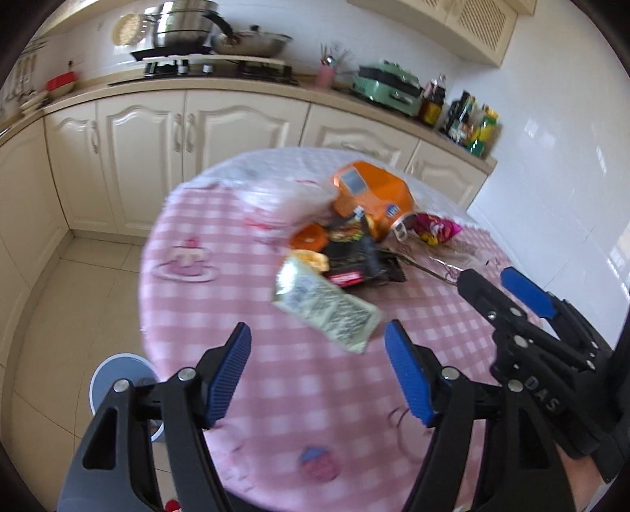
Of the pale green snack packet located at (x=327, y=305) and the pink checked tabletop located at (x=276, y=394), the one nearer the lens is the pink checked tabletop.
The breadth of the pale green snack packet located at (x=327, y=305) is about 4 cm.
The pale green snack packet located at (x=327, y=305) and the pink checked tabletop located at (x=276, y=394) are 7 cm apart.
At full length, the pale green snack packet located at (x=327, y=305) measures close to 9 cm.
